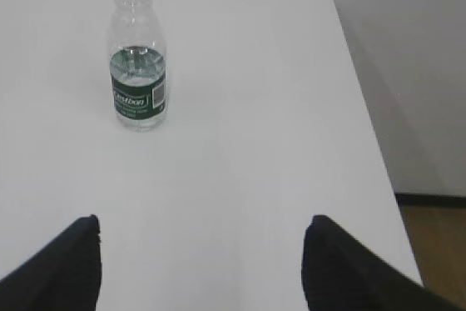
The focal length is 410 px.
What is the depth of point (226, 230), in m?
0.389
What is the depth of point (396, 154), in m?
1.065
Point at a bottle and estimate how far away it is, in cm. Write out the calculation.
Location: (136, 41)
Endpoints: (108, 54), (165, 51)
Span in the image = √((165 - 108)² + (54 - 51)²) = 57 px
Physical span ≈ 5.3 cm
Depth = focal length · physical span / span in the image = 410 · 5.3 / 57 = 38.1 cm
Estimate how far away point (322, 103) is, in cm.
50.0
